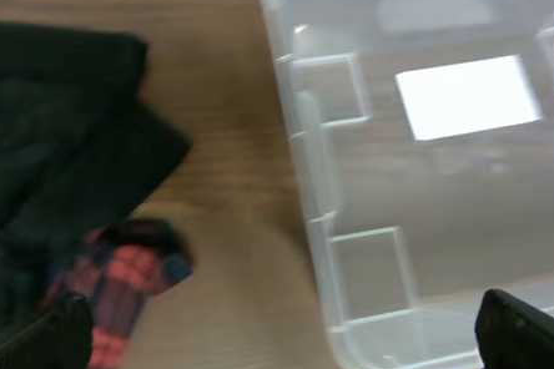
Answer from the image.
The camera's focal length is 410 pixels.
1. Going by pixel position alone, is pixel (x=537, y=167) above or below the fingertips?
Pixel (x=537, y=167) appears above the fingertips in the picture.
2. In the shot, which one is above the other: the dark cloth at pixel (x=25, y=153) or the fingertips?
The dark cloth at pixel (x=25, y=153) appears above the fingertips in the shot.
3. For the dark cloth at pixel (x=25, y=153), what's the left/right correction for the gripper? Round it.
Roughly 0.17 meters left for the dark cloth at pixel (x=25, y=153).
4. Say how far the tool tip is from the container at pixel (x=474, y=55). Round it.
Something like 0.39 meters.
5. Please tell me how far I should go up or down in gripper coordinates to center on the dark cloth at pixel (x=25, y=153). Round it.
In the gripper's frame, the vertical correction needed to align with the dark cloth at pixel (x=25, y=153) is 0.04 meters down.
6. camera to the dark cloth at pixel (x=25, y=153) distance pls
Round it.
The dark cloth at pixel (x=25, y=153) sits about 0.28 meters away.
